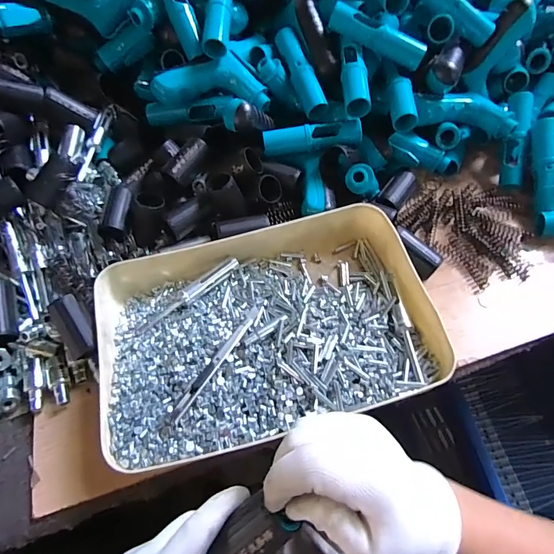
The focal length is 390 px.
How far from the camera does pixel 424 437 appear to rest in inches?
26.75

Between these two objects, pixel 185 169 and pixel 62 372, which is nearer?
pixel 62 372

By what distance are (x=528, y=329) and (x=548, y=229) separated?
13.6 centimetres

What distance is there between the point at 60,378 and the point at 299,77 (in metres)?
0.443

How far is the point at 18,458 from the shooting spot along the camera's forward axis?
0.384 m

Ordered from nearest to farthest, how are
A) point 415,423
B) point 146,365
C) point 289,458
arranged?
point 289,458 → point 146,365 → point 415,423

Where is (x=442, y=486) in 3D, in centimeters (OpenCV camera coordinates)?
(11.2, 14.2, 26.0)

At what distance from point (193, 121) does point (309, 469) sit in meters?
0.479

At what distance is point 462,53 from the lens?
50.5cm

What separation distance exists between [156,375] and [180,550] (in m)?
0.169

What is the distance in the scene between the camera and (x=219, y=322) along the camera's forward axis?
0.422 meters

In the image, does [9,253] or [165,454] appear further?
[9,253]

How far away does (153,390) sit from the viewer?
0.371 metres

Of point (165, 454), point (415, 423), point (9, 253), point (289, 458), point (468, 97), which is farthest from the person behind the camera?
point (415, 423)

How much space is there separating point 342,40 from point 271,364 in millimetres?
412

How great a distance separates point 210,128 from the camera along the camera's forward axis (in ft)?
1.634

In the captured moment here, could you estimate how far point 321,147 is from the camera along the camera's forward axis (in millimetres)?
490

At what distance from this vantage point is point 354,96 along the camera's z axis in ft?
1.512

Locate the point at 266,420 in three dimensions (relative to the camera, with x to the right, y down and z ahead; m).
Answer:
(-0.009, 0.128, 0.348)

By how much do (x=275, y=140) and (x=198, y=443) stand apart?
0.351 meters

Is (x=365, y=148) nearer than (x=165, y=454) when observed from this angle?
No

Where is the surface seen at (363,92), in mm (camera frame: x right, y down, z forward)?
(101, -214, 464)

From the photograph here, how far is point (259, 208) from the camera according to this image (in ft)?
1.593
